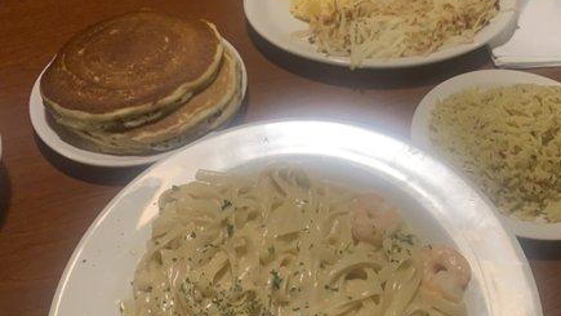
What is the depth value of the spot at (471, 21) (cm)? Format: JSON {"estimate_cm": 80.0}
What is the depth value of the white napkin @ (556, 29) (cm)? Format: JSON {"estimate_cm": 80.0}
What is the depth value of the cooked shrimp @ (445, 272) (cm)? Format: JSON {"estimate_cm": 57.1}
